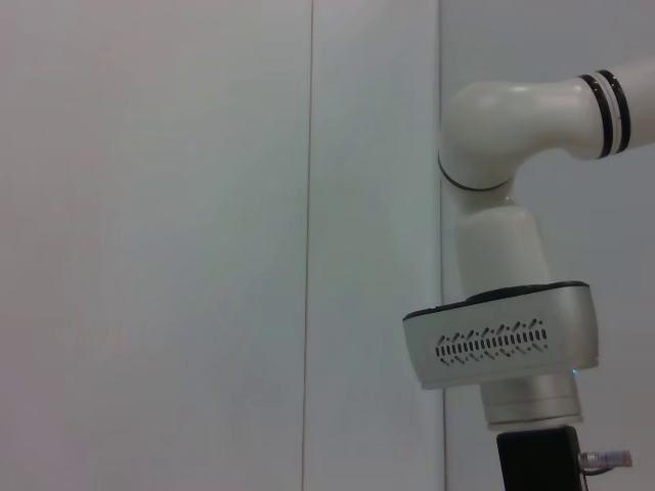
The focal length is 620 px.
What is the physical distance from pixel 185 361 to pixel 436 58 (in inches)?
30.88

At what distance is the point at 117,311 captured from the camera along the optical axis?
524mm

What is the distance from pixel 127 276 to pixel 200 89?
0.212 m

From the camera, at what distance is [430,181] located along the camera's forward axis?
3.520 feet

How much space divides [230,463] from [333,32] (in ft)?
1.863

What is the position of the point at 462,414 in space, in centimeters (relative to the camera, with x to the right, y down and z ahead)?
(23.0, 27.0, 101.9)

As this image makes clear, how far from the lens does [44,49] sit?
1.616 ft

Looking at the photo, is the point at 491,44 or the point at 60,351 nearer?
the point at 60,351

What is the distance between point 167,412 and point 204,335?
0.265ft

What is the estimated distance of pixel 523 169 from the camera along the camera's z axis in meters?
1.021

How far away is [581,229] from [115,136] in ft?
2.350

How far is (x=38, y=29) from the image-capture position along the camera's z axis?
1.607ft

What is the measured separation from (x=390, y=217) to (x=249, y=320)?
358 millimetres

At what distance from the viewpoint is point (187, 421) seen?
0.578 metres

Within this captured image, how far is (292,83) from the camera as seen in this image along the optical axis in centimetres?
76.4

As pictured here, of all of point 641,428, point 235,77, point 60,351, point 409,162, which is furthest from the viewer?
point 409,162

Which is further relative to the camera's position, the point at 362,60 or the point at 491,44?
the point at 491,44

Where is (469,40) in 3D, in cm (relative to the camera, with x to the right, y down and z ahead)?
(26.3, -37.0, 111.1)

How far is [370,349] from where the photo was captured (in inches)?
33.90

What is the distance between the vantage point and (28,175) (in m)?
0.471

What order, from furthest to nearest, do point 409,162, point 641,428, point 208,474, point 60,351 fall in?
point 409,162 > point 641,428 > point 208,474 > point 60,351

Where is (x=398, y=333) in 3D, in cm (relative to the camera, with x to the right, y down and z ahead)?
(11.7, 12.8, 93.3)

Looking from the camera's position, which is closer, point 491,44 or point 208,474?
point 208,474
